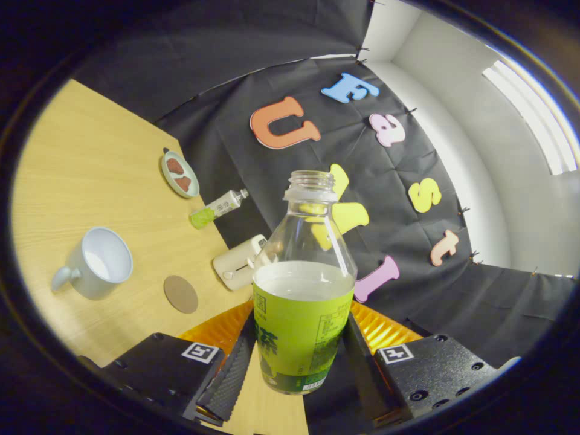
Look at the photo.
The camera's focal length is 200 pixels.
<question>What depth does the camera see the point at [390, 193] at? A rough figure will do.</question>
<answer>About 91 centimeters</answer>
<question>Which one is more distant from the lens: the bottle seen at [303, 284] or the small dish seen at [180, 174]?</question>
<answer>The small dish</answer>
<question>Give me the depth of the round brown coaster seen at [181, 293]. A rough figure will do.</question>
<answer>About 36 centimeters</answer>
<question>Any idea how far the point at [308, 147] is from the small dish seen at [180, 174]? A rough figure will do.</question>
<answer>About 59 centimeters</answer>
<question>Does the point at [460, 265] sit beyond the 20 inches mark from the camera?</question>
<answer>Yes</answer>
